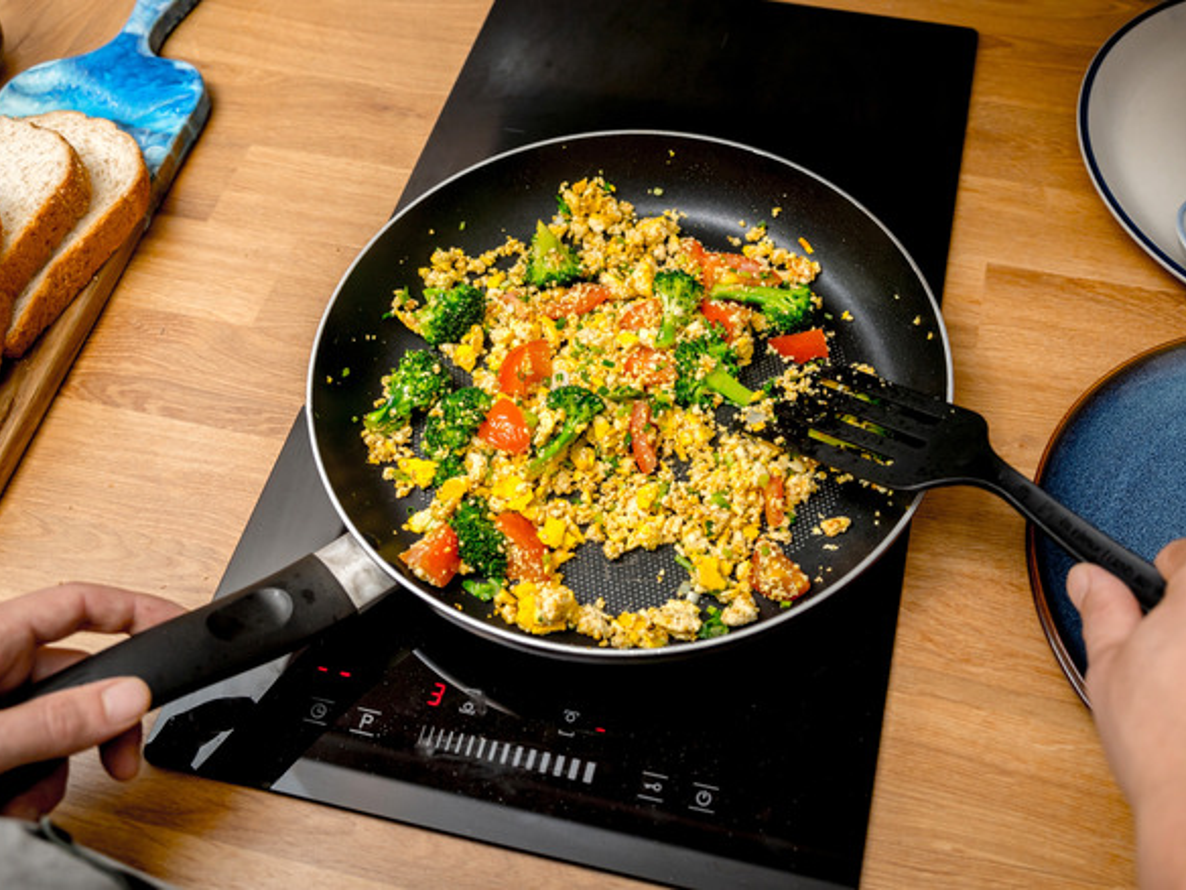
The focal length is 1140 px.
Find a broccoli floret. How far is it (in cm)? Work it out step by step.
Pixel: (774, 303)
Endpoints: (711, 291), (809, 313)
Size in pixels = √((809 - 711)² + (313 - 291)²) = 100 px
Physical size ≈ 4.6 cm
Distance = focal length × physical size / size in pixels = 1140 × 4.6 / 100 = 52.4 cm
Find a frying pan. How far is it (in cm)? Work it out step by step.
Pixel: (376, 342)
Endpoints: (3, 700), (880, 228)
Size in pixels = √((880 - 3)² + (700 - 228)²) = 996 px
Physical size ≈ 45.6 cm
Distance = focal length × physical size / size in pixels = 1140 × 45.6 / 996 = 52.2 cm
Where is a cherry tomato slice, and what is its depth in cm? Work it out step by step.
Pixel: (730, 269)
Endpoints: (689, 255), (780, 279)
Size in pixels = √((780 - 689)² + (279 - 255)²) = 94 px
Physical size ≈ 4.5 cm
Distance = focal length × physical size / size in pixels = 1140 × 4.5 / 94 = 54.6 cm
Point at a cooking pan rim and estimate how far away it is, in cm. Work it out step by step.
Pixel: (549, 641)
Endpoints: (342, 513), (939, 305)
Size in pixels = √((939 - 342)² + (513 - 305)²) = 632 px
Physical size ≈ 23.8 cm
Distance = focal length × physical size / size in pixels = 1140 × 23.8 / 632 = 42.9 cm
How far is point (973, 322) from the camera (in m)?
0.533
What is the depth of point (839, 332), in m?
0.532
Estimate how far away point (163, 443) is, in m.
0.521
